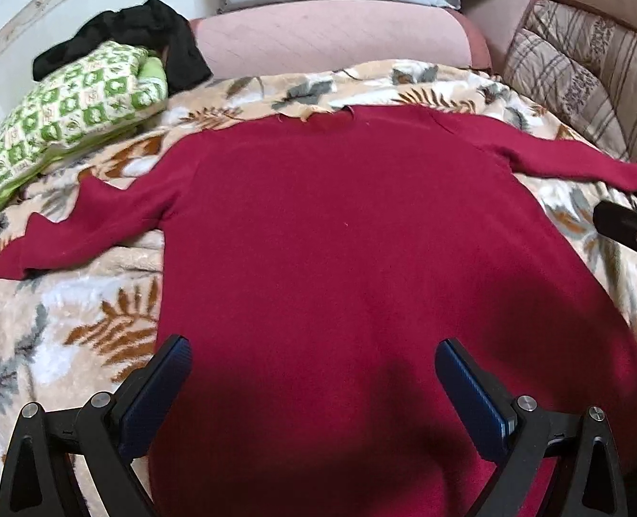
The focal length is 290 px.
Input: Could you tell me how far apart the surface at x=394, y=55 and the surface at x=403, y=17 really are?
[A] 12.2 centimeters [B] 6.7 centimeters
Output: A
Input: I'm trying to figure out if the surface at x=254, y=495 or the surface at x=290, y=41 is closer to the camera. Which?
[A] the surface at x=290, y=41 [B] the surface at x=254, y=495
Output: B
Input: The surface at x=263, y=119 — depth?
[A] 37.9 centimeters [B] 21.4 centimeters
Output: A
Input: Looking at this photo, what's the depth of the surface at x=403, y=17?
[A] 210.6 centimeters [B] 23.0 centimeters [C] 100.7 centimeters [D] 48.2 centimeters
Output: D
